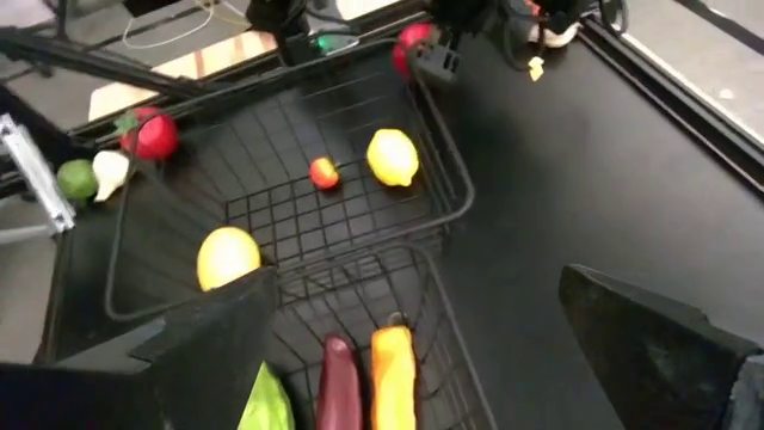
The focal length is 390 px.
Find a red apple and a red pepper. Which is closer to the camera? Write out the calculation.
Red apple: at (325, 177), depth ≈ 44.7 cm
Red pepper: at (158, 133), depth ≈ 50.2 cm
Depths: 44.7 < 50.2
Answer: red apple
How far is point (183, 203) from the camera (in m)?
0.502
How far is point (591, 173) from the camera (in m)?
0.417
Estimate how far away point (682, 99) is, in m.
0.429
